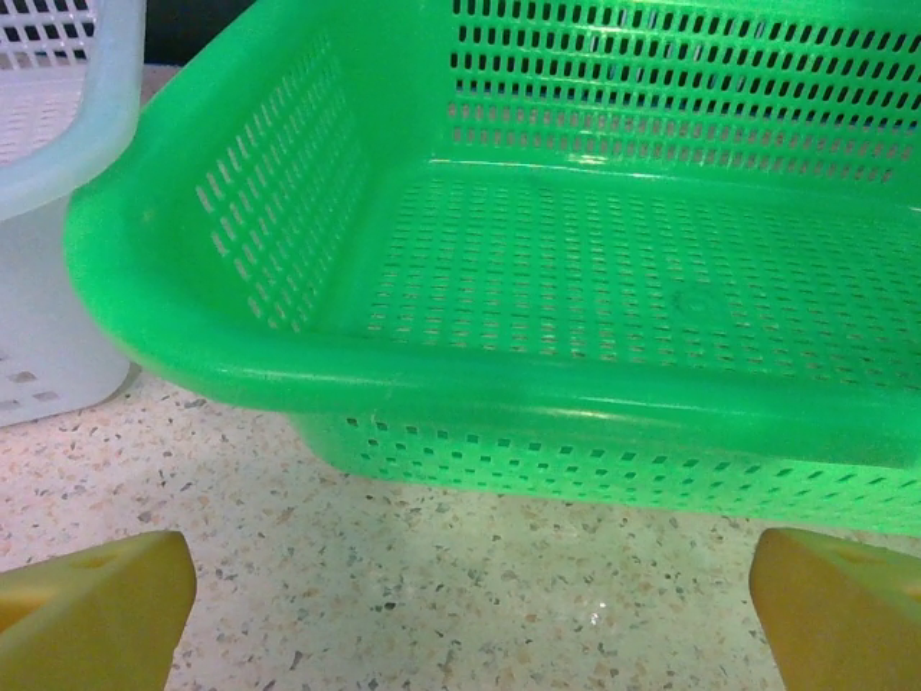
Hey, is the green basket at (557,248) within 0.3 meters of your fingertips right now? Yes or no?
Yes.
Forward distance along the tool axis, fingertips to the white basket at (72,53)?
0.352 meters.
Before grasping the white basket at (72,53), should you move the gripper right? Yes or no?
No.
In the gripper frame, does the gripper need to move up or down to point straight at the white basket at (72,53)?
Up.
